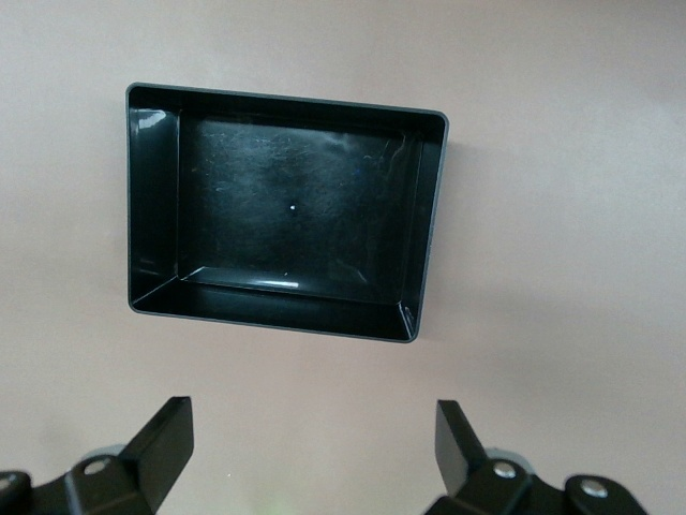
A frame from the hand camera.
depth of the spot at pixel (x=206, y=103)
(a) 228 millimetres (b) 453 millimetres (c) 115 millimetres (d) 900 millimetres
b
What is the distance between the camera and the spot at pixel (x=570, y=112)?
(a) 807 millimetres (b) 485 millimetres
b
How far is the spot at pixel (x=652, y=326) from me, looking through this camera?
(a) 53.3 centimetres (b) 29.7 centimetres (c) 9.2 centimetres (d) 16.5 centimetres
a
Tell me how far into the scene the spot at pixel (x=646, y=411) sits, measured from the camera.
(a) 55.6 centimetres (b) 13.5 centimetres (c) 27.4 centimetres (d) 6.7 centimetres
a
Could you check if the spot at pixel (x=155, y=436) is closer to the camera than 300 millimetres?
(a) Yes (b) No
a
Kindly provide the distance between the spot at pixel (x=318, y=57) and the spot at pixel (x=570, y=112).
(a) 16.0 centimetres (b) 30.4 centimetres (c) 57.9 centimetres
b
